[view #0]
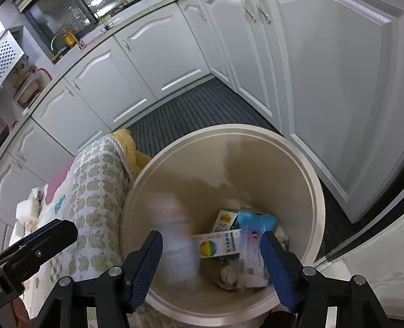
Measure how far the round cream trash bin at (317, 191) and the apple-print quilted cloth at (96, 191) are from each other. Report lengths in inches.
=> 10.4 inches
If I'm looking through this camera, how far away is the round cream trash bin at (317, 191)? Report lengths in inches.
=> 6.6 inches
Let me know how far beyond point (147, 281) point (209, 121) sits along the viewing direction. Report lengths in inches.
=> 38.6 inches
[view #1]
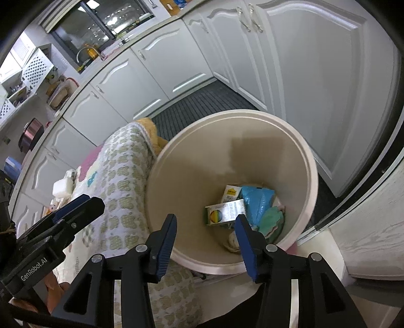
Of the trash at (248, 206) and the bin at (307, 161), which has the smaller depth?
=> the bin
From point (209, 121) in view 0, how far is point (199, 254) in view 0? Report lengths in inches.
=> 33.0 inches
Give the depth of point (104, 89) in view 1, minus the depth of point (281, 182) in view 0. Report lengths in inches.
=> 28.5 inches
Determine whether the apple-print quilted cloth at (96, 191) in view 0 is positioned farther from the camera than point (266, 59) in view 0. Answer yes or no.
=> no
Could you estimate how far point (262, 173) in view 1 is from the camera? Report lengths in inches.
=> 14.8 inches
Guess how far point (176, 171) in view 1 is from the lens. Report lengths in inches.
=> 12.4 inches
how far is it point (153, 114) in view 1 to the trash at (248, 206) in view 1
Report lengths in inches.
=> 53.3 inches
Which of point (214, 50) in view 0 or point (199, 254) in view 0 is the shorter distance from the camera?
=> point (199, 254) in view 0
